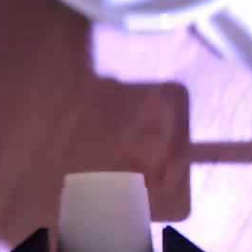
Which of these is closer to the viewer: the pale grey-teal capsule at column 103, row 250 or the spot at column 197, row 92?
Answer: the pale grey-teal capsule at column 103, row 250
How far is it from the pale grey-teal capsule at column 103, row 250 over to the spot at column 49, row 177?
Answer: 9.8 centimetres
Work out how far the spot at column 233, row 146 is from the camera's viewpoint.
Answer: 20.1 centimetres
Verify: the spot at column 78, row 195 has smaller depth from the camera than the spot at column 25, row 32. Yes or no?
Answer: yes
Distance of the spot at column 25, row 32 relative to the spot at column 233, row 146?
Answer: 10.9 centimetres
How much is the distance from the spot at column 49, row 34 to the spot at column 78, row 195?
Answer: 9.9 centimetres
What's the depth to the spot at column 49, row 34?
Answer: 19.3 centimetres
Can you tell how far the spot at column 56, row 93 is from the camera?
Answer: 19.6 centimetres
